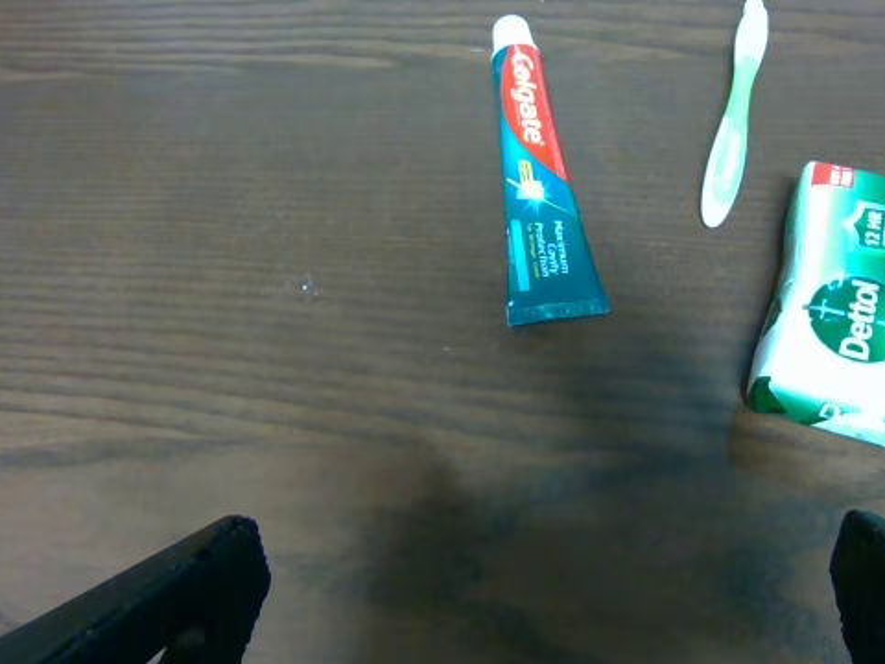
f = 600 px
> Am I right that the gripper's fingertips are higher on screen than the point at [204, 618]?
Yes.
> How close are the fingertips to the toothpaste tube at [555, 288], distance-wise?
11.8 centimetres.
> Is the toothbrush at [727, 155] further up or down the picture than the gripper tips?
Up.
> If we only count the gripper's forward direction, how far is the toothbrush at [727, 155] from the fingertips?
16.4 centimetres.
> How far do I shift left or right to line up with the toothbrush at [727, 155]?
Right: 7.4 centimetres.
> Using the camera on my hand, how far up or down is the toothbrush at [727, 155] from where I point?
Up: 3.3 centimetres.
